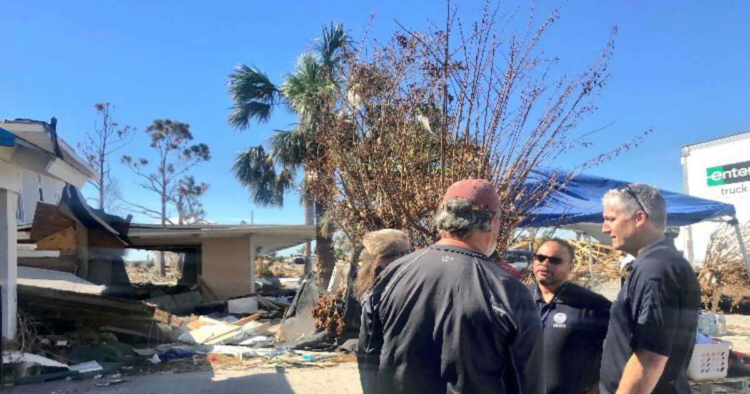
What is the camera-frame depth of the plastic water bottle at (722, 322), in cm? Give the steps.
Edge pixels: (720, 312), (722, 333)
True span across the view: about 31.9 cm
Span in pixels = sqrt((722 - 720)^2 + (333 - 312)^2) = 21 px
Focal length: about 620 px
Distance = focal length * true span / span in pixels = 620 * 31.9 / 21 = 941.8 cm
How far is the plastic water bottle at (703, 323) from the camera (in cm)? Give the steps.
Edge pixels: (706, 312), (703, 334)
True span across the view: about 28.2 cm
Span in pixels = sqrt((706 - 703)^2 + (334 - 312)^2) = 22 px
Distance = focal length * true span / span in pixels = 620 * 28.2 / 22 = 794.7 cm
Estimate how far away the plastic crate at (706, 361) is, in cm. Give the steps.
Edge pixels: (687, 367), (728, 367)
True span across the view: about 28.2 cm
Span in pixels = 728 - 687 = 41 px
Distance = focal length * true span / span in pixels = 620 * 28.2 / 41 = 426.4 cm
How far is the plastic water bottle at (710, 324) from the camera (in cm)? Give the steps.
Edge pixels: (710, 311), (709, 334)
True span across the view: about 30.0 cm
Span in pixels = sqrt((710 - 709)^2 + (334 - 311)^2) = 23 px
Distance = focal length * true span / span in pixels = 620 * 30.0 / 23 = 808.7 cm
